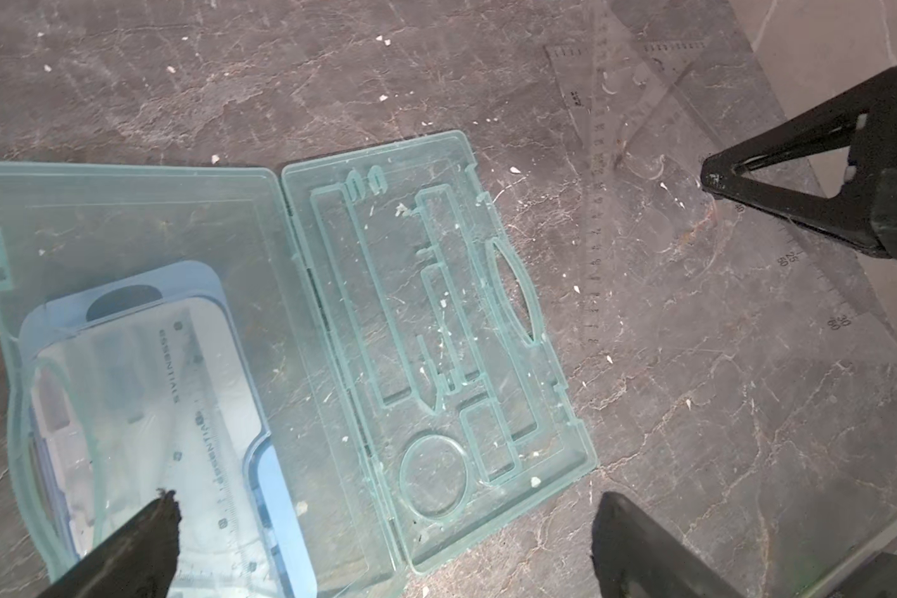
Q1. Which side of the photo is the case near [123, 216] not on, right or left?
A1. Right

Q2. Someone facing the camera is told to glance toward the case near [123, 216]. With 12 o'clock straight ahead, should they glance nearer 9 o'clock or 3 o'clock?
A2. 3 o'clock

